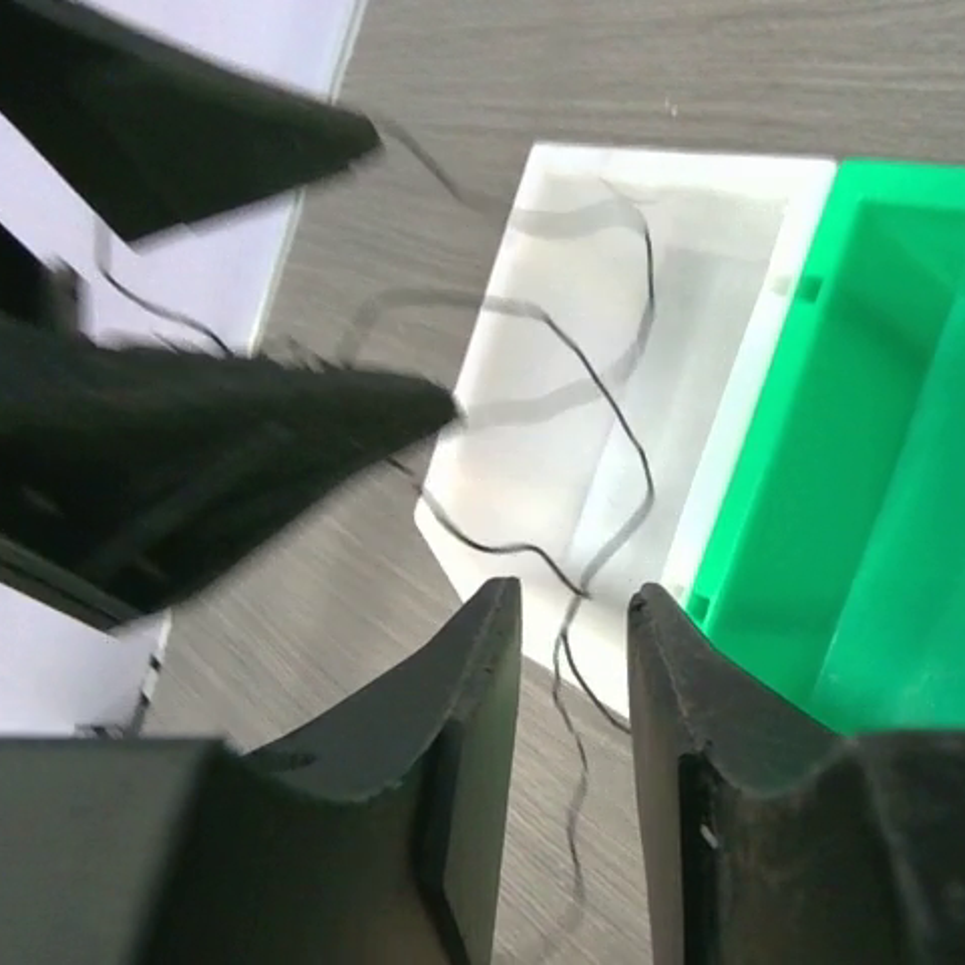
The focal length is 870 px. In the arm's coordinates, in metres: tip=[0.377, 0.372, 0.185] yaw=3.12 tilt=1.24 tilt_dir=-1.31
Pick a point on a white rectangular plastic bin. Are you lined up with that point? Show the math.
White rectangular plastic bin: pixel (535, 481)
Spot straight below the gripper: (910, 654)
Offset right in the picture ≈ -0.125 m
Offset up in the picture ≈ 0.071 m
Picture right, in the arm's axes = (cos(yaw), sin(yaw)) = (cos(3.12), sin(3.12)) = (-1.000, 0.022)
Picture up, in the arm's axes = (-sin(yaw), cos(yaw)) = (-0.022, -1.000)
Move = offset right × picture right + offset up × picture up = -0.125 × (-1.000, 0.022) + 0.071 × (-0.022, -1.000) = (0.123, -0.074) m
Target = tip + move = (0.377, 0.372) + (0.123, -0.074) = (0.500, 0.298) m
Length of the move = √(0.123² + (-0.074)²) = 0.144 m
Lined up (within 0.02 m)? 0.144 ≥ 0.02, so no
